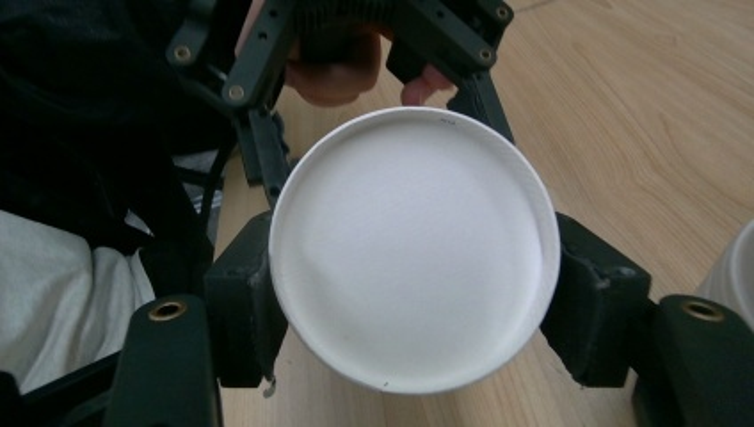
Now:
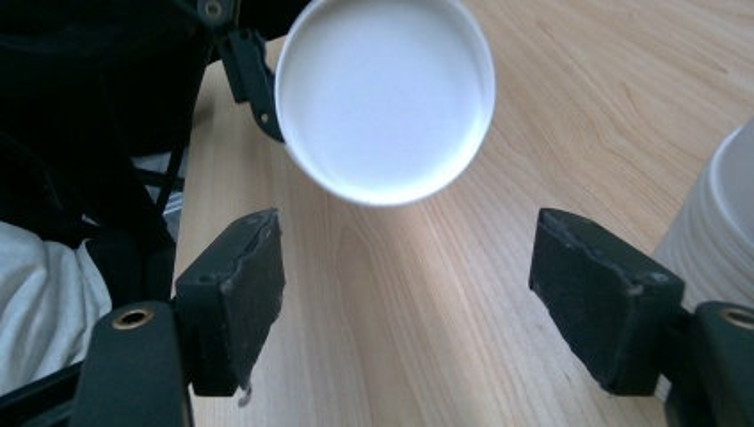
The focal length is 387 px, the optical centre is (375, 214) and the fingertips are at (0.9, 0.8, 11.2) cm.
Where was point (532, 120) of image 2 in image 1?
[563, 151]
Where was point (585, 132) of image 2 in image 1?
[618, 167]
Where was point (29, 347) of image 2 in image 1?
[79, 355]
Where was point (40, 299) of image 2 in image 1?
[89, 306]
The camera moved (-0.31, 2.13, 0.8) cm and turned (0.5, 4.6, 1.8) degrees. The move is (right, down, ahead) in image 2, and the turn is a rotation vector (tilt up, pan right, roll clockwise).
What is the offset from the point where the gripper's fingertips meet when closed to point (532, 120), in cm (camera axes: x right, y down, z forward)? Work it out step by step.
Same point in image 1: (563, 151)
Lens distortion: small
Without the rotation = (563, 151) rotated by (-0.5, -4.6, -1.8) degrees = (524, 151)
Disparity in y = 151 − 120 = 31 px
Pixels from centre = 151 − 214 = -63 px
Depth = (focal length × move down − pixels from centre × move ahead) / disparity = (387 × 2.13 − (-63) × 0.8) / 31 = (824.31 − (-50.4)) / 31 = 874.71 / 31 = 28.2 cm
Right of the camera = (x − centre x) × depth / focal length = (532 − 375) × 28.2 / 387 = 11.4 cm
Down from the camera = (y − centre y) × depth / focal length = (120 − 214) × 28.2 / 387 = -6.8 cm
From the fingertips = (right, down, depth) − fingertips = (11.4, -6.8, 28.2) − (0.9, 0.8, 11.2) = (10.5, -7.6, 17.0) cm
Between the fingers? no
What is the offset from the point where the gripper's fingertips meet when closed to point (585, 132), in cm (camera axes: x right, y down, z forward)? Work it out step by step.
Same point in image 1: (618, 167)
Lens distortion: small
Without the rotation = (618, 167) rotated by (-0.5, -4.6, -1.8) degrees = (575, 166)
Disparity in y = 166 − 132 = 34 px
Pixels from centre = 166 − 214 = -48 px
Depth = (focal length × move down − pixels from centre × move ahead) / disparity = (387 × 2.13 − (-48) × 0.8) / 34 = (824.31 − (-38.4)) / 34 = 862.71 / 34 = 25.4 cm
Right of the camera = (x − centre x) × depth / focal length = (585 − 375) × 25.4 / 387 = 13.8 cm
Down from the camera = (y − centre y) × depth / focal length = (132 − 214) × 25.4 / 387 = -5.4 cm
From the fingertips = (right, down, depth) − fingertips = (13.8, -5.4, 25.4) − (0.9, 0.8, 11.2) = (12.9, -6.2, 14.2) cm
Between the fingers? no
